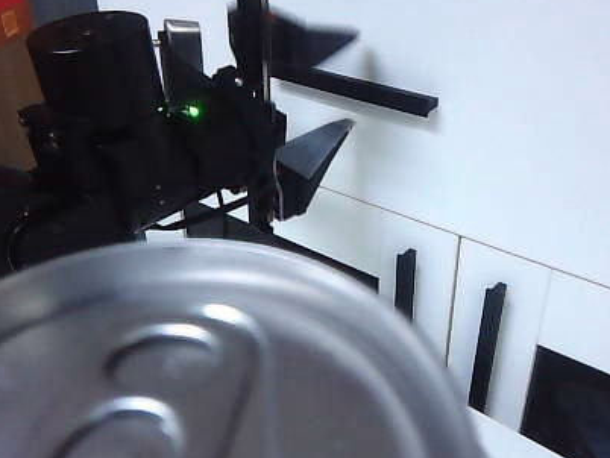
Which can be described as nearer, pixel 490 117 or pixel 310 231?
pixel 490 117

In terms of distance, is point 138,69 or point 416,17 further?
point 416,17

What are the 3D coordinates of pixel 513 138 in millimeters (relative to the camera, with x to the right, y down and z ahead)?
(136, -59, 459)

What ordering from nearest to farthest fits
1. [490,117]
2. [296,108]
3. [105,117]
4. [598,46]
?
[105,117], [598,46], [490,117], [296,108]

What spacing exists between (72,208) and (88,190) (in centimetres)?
1.2

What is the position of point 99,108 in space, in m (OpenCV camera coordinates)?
(-0.098, -0.057, 0.330)

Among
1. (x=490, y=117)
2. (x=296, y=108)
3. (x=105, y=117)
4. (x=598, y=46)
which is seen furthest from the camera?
(x=296, y=108)

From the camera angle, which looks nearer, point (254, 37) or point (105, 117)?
point (105, 117)

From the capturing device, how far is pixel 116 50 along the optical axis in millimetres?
321

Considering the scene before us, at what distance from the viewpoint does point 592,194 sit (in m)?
0.44

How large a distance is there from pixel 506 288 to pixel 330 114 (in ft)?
0.63

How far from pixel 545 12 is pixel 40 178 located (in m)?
0.30

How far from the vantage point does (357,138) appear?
54.8 cm

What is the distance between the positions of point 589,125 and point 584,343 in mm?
162

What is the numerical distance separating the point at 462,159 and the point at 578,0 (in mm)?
131

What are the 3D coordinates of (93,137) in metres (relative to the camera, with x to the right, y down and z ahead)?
(-0.103, -0.045, 0.337)

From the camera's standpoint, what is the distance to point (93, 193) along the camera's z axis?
345 mm

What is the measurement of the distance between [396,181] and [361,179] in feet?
0.11

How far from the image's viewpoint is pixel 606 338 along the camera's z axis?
1.571ft

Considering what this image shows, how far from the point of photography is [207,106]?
0.41 metres

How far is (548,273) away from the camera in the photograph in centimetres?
48.6

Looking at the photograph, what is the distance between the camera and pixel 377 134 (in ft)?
1.75

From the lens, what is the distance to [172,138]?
380mm
